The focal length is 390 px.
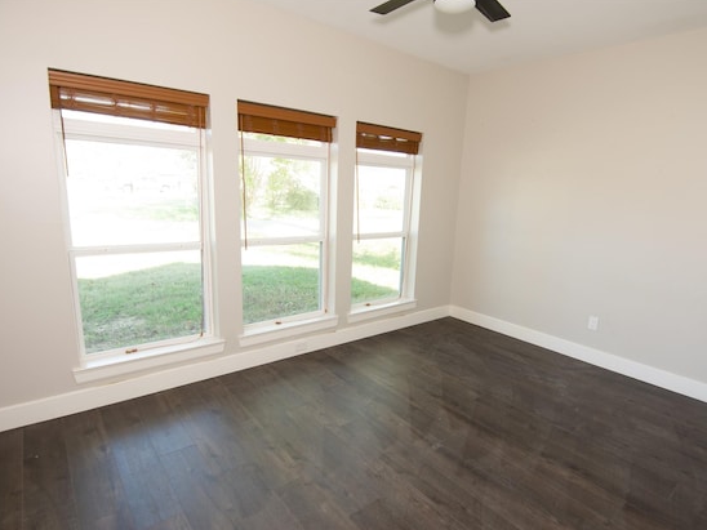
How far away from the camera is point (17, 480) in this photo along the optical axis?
199 centimetres

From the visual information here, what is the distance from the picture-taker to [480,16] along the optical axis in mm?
2714

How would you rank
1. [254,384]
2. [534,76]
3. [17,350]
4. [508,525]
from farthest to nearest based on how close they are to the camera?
[534,76], [254,384], [17,350], [508,525]

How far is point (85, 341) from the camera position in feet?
8.58

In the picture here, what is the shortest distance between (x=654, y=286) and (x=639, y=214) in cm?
61

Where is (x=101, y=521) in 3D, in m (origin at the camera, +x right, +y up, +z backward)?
(-1.10, -1.13, -1.75)

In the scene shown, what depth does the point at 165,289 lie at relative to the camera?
9.44 ft

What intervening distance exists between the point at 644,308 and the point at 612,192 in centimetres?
102

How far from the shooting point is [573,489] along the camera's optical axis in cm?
193

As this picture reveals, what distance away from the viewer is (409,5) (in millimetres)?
2637

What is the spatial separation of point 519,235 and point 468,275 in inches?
30.1

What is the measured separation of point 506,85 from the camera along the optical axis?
3.86 m

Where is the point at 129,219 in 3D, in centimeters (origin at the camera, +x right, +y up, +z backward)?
(-147, 30, -265)

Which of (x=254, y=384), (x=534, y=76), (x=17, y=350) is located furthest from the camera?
(x=534, y=76)

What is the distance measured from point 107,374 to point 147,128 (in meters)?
1.62

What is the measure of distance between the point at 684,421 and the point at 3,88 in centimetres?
462

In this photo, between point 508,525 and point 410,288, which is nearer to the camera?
point 508,525

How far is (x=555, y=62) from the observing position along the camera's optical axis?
346 centimetres

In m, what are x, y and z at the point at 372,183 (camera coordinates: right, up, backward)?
(0.19, 0.80, -3.78)

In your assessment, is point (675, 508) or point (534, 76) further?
point (534, 76)

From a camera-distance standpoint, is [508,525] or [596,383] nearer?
[508,525]

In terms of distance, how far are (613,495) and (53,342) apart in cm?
327

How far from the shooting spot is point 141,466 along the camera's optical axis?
2.10 metres
